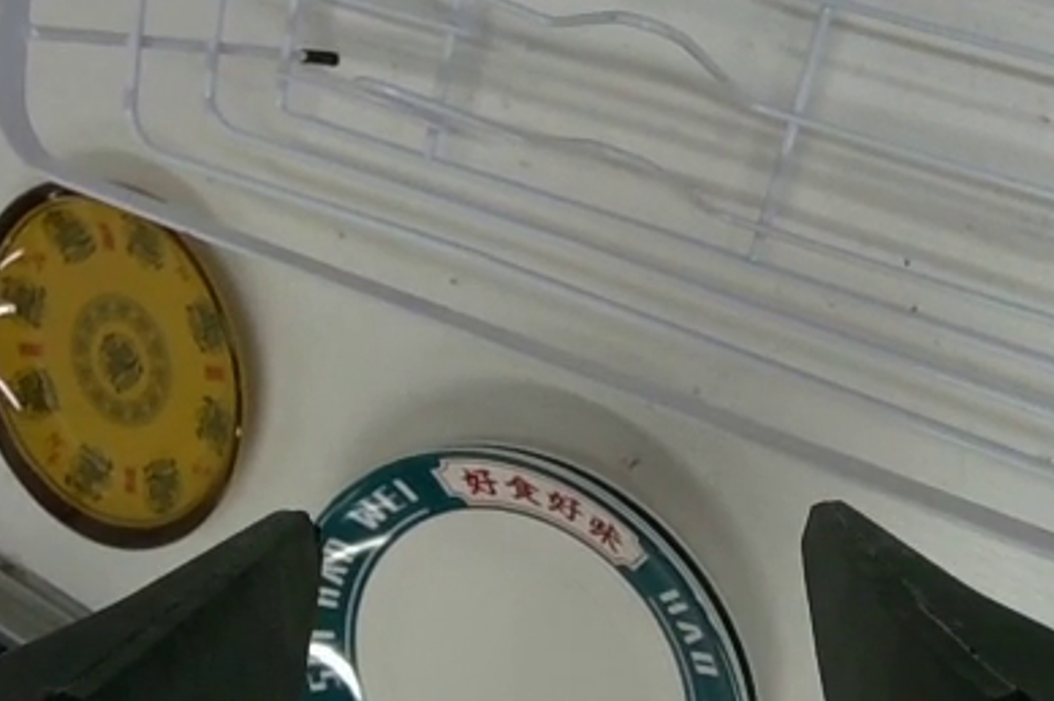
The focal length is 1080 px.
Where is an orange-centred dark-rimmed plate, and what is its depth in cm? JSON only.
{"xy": [107, 360], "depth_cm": 44.1}
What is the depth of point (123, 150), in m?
0.419
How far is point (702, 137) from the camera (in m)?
0.323
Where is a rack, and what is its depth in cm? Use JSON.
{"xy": [946, 96], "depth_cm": 29.2}
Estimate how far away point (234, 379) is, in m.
0.411
